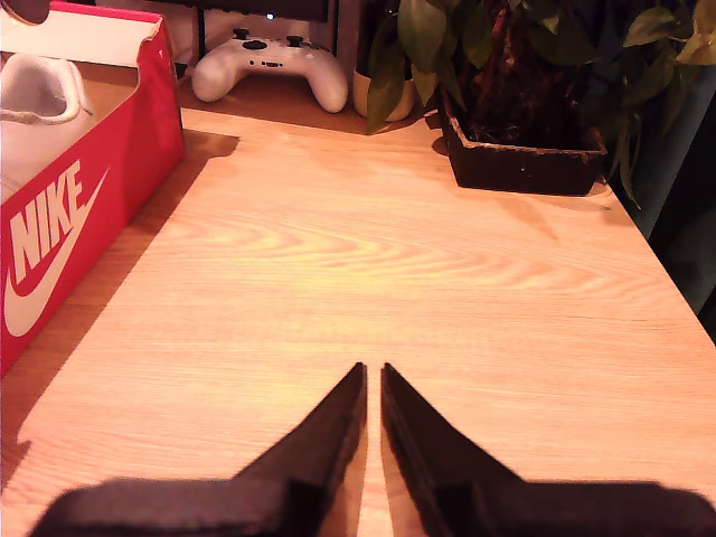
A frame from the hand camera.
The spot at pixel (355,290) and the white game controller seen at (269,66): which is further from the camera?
the white game controller seen at (269,66)
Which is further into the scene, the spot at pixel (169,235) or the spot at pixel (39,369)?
the spot at pixel (169,235)
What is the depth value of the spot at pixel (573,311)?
around 32.3 cm
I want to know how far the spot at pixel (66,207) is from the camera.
around 28.1 cm
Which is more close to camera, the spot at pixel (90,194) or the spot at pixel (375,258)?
the spot at pixel (90,194)
